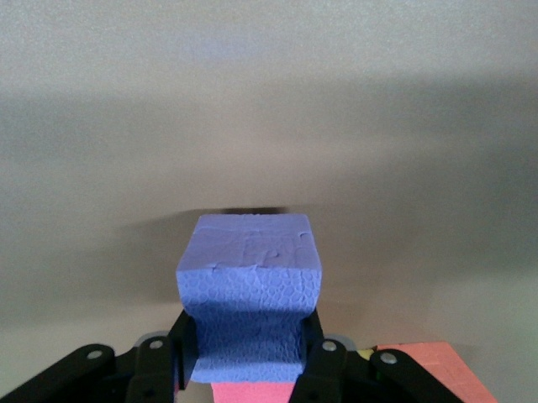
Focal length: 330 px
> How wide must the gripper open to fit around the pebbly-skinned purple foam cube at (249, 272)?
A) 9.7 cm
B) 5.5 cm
B)
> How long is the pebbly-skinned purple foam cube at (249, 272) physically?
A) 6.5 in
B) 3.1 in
B)
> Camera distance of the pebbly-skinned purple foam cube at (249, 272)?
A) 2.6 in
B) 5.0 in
B)
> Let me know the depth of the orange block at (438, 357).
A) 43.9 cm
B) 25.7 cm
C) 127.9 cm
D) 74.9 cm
B)
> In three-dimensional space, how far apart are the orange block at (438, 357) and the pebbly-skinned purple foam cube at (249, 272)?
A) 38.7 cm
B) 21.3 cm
B)
